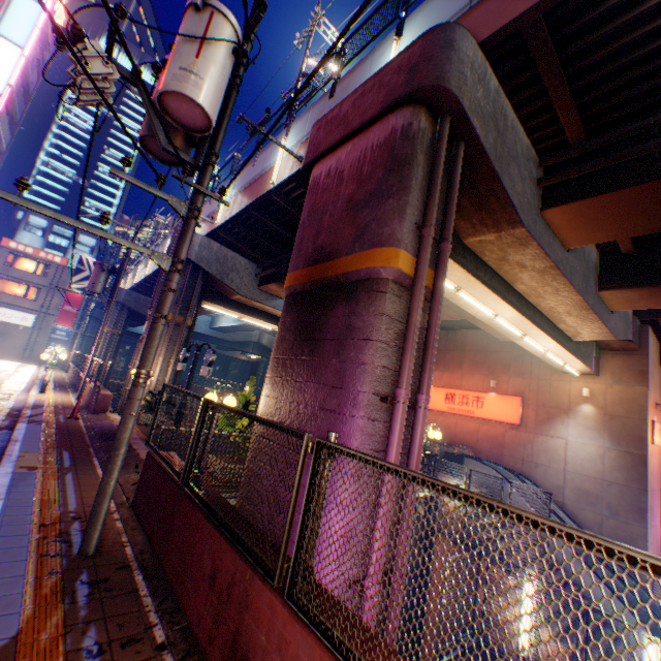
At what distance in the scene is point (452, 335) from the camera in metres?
23.3

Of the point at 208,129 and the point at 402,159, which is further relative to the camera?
the point at 402,159

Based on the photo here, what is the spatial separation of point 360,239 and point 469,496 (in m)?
4.70

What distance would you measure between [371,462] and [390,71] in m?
7.27

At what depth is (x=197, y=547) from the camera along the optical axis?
3760mm

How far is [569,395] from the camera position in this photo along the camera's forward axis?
56.6 ft

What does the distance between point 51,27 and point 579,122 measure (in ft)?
133

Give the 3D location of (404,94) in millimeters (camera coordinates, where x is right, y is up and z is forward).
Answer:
(1307, 4178, 5852)

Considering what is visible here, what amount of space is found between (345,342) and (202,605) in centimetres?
364

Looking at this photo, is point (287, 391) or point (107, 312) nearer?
point (287, 391)

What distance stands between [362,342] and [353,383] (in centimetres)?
65

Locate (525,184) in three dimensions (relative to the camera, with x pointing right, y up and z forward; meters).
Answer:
(4.29, 3.22, 7.28)

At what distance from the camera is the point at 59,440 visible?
9.20m

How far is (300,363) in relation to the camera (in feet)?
20.3

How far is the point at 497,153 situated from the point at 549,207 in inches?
91.4

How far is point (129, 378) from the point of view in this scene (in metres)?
16.3

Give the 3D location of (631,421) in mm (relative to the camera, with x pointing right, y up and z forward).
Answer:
(13870, -4211, 15227)

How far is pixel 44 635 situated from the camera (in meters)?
3.02

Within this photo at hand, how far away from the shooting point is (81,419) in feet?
40.7

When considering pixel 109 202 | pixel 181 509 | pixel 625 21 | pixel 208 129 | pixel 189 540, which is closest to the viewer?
pixel 189 540

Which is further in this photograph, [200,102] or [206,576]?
[200,102]

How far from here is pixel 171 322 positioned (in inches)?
626

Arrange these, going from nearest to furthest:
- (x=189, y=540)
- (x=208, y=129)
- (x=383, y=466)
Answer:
(x=383, y=466) < (x=189, y=540) < (x=208, y=129)
